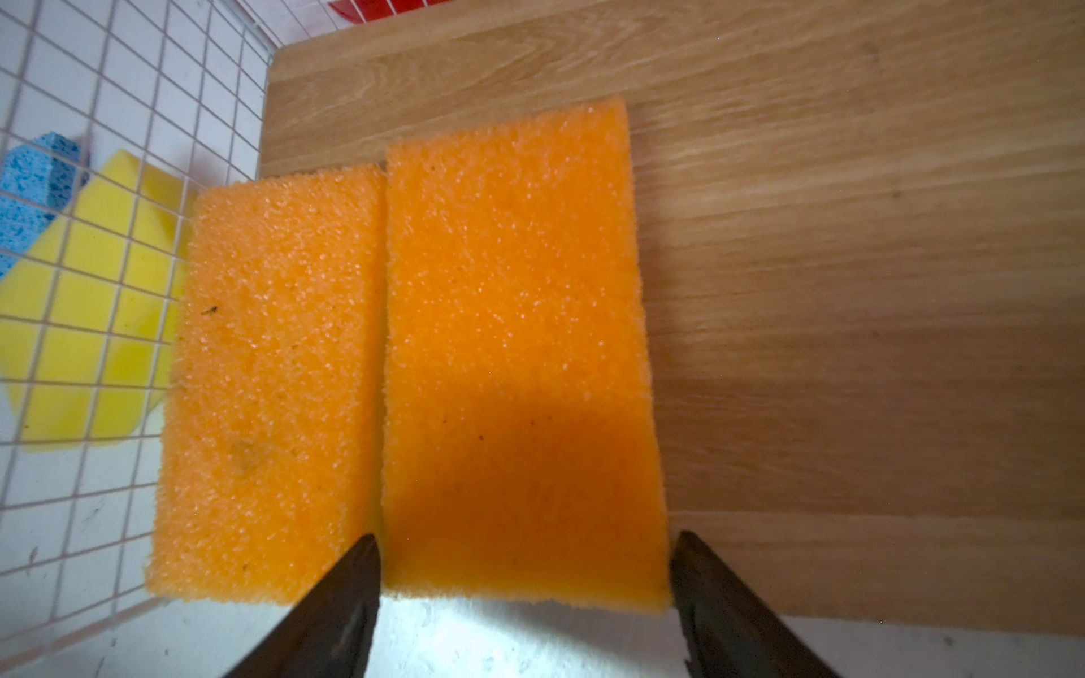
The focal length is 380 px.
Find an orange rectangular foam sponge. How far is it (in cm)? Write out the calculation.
Location: (525, 507)
Edge pixels: (386, 363), (647, 354)
Apparent size = √((647 − 386)² + (363 − 354)²) = 261 px
True size ≈ 6.7 cm
Distance from the camera = focal length × true size ÷ apparent size = 380 × 6.7 ÷ 261 = 9.8 cm
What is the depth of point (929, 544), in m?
0.087
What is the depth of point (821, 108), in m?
0.107
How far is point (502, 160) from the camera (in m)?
0.104
